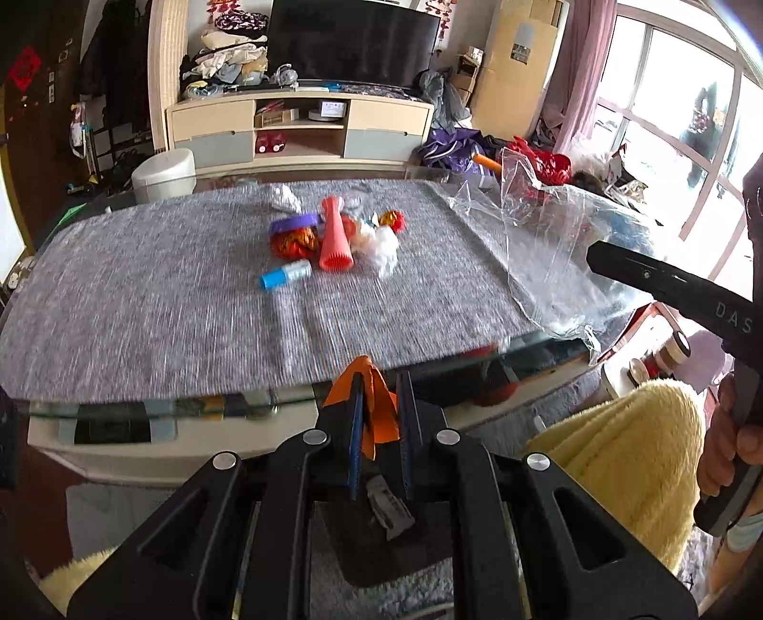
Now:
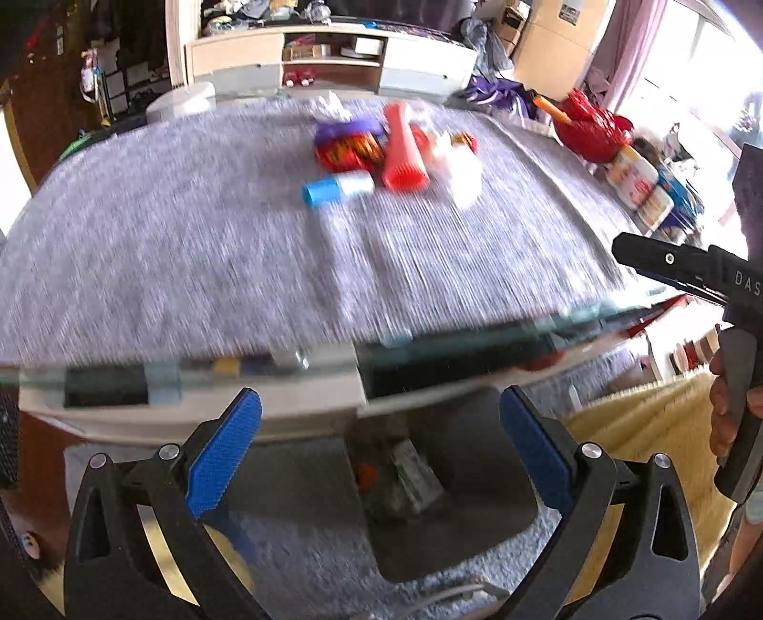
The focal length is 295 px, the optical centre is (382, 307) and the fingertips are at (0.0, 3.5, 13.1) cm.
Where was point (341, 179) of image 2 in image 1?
[286, 268]
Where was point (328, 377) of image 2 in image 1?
[293, 418]
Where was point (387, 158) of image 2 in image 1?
[322, 247]
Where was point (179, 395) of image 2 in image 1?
[176, 432]
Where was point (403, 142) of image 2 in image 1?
[333, 233]
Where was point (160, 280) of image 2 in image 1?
[162, 344]
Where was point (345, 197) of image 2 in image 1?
[290, 281]
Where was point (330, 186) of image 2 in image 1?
[279, 274]
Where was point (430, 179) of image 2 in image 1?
[357, 259]
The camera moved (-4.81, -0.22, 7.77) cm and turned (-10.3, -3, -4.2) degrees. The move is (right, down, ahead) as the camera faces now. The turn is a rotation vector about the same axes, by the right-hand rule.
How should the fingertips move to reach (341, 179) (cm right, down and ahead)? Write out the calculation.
Same point in image 1: (286, 268)
Lens distortion: small
Without the rotation = (286, 268) rotated by (10.3, 3, 4.2) degrees = (304, 207)
Parallax in x = 304 - 341 = -37 px
Pixels from centre = 304 - 382 = -78 px
Depth = (focal length · move right - pixels from centre · move ahead) / parallax = (295 · (-4.81) - (-78) · 7.77) / (-37) = (-1418.95 - (-606.06)) / (-37) = -812.89 / (-37) = 22.0 cm
Right of the camera ≈ -3.4 cm
Down from the camera ≈ -10.3 cm
Offset = (right, down, depth) - fingertips = (-3.4, -10.3, 22.0) - (0.0, 3.5, 13.1) = (-3.4, -13.8, 8.9) cm
Between the fingers? no
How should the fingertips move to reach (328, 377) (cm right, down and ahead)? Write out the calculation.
Same point in image 1: (293, 418)
Lens distortion: too large to triangulate
Depth ≈ 31.3 cm
Right of the camera ≈ -6.0 cm
Down from the camera ≈ 7.7 cm
Offset = (right, down, depth) - fingertips = (-6.0, 7.7, 31.3) - (0.0, 3.5, 13.1) = (-6.0, 4.2, 18.2) cm
Between the fingers? no
